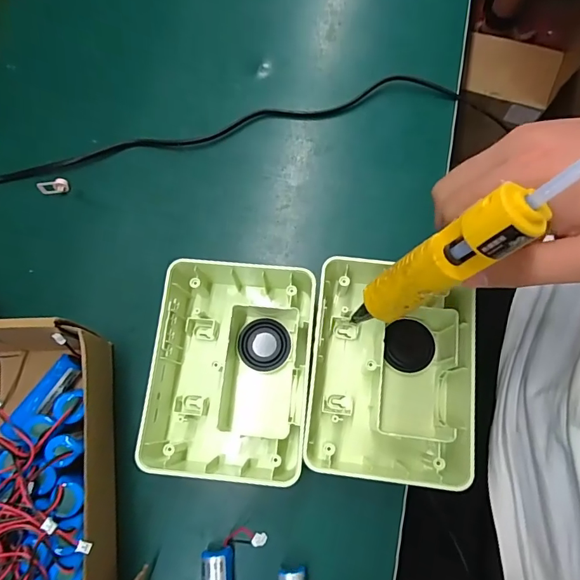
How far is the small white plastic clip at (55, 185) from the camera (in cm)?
37.1
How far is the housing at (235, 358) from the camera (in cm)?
30.9
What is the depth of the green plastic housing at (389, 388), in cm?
30.5
